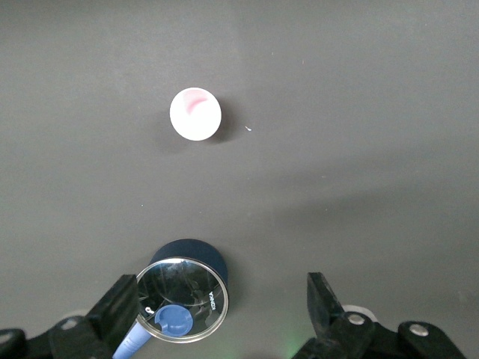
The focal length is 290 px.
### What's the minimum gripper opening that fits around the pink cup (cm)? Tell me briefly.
A gripper closing on the pink cup needs an opening of about 7.6 cm.

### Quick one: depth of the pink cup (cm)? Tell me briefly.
The z-distance from the camera to the pink cup is 50.1 cm.

